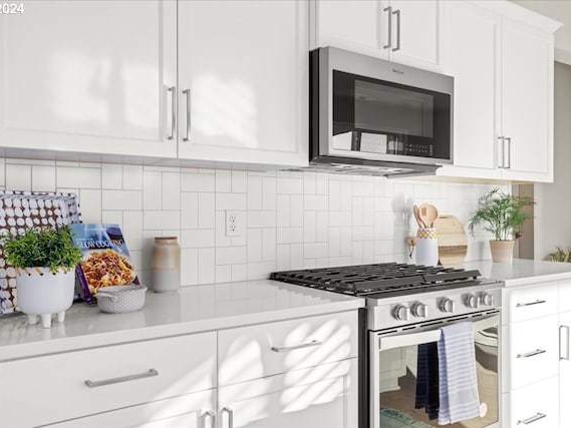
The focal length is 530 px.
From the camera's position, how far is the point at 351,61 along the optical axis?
7.21 feet

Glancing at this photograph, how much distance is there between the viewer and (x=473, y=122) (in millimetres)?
2796

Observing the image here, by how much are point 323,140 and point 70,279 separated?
109cm

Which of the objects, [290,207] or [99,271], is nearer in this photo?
[99,271]

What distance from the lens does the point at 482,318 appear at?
2312 mm

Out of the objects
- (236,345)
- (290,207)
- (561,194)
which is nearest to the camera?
(236,345)

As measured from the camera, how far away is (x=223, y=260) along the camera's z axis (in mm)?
2350

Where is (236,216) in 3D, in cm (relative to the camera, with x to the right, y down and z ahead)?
(-22, 1, 239)

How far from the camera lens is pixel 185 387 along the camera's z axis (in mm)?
1552

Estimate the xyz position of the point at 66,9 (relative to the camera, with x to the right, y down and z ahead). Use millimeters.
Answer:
(-676, -633, 1655)

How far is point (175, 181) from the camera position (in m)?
2.24

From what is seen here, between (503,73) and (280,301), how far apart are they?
1967 millimetres

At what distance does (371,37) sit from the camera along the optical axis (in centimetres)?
234

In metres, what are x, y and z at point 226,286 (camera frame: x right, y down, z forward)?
(-0.25, 0.31, 2.26)

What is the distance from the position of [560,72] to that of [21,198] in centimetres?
506

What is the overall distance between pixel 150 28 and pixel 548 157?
2514 mm

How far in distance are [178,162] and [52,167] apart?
45 cm

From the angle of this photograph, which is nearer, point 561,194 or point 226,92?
point 226,92

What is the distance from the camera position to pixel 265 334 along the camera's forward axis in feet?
5.59

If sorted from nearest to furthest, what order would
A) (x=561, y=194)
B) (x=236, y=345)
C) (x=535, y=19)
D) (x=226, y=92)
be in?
1. (x=236, y=345)
2. (x=226, y=92)
3. (x=535, y=19)
4. (x=561, y=194)

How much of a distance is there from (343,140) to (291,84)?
1.02 feet

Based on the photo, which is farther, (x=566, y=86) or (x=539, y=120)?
(x=566, y=86)

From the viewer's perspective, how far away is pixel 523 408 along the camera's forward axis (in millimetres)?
2543
